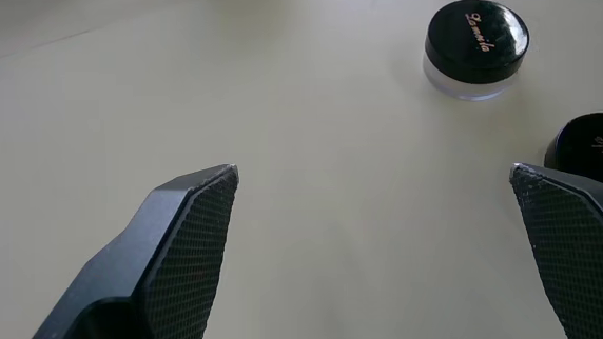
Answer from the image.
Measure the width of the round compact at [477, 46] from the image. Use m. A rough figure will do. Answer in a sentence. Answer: The true width of the round compact at [477, 46] is 0.05 metres.
